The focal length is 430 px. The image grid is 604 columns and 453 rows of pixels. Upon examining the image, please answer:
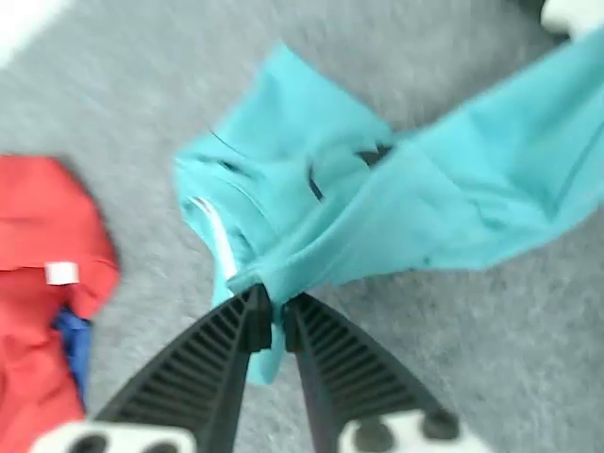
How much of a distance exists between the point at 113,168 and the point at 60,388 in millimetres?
151

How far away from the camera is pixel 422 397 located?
0.281ft

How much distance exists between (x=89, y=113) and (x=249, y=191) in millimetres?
147

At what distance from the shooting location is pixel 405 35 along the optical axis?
0.28m

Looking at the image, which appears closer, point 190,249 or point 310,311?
point 310,311

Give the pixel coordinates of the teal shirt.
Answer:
[377,209]

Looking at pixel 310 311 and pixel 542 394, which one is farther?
pixel 542 394

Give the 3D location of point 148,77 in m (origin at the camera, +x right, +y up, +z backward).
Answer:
(-0.100, 0.101, -0.299)

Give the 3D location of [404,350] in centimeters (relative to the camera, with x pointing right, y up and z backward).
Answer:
(6.9, -7.9, -26.7)

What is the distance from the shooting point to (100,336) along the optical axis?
29.2cm

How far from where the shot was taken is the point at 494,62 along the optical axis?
27.3 centimetres

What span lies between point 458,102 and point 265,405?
8.93 inches

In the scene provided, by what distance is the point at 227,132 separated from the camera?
0.25 m

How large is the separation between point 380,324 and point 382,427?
200 mm

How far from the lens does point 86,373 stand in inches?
11.50

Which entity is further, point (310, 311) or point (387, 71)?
point (387, 71)

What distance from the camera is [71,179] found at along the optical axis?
29.7 centimetres

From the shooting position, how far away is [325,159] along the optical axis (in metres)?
0.24
